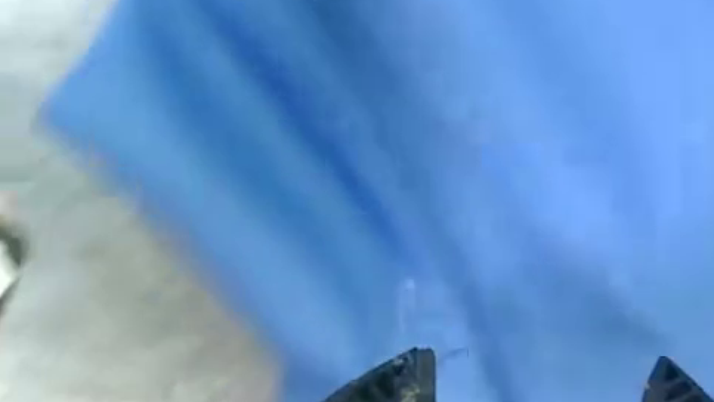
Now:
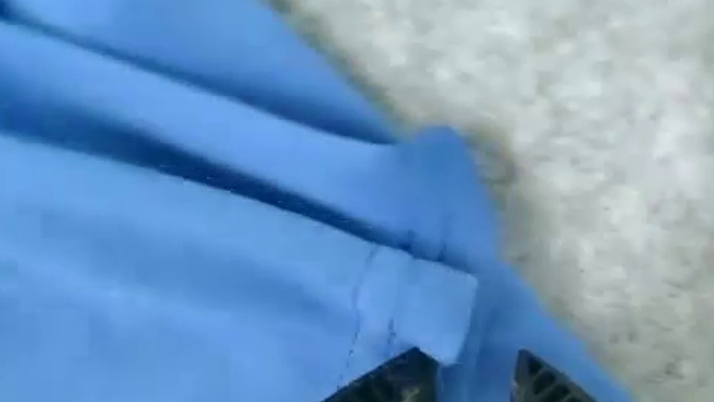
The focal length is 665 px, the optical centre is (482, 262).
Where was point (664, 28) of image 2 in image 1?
out of view
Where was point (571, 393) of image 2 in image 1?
on the gripper
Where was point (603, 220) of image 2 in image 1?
out of view
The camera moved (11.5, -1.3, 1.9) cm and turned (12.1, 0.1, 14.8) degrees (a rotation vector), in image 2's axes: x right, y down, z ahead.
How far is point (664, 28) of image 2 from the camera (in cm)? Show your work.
Match in image 1: out of view, so can't triangulate
Depth ~ 11.9 cm
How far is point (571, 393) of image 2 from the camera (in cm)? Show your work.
Match in image 1: it moves with the camera, so can't triangulate
Depth ~ 11.6 cm
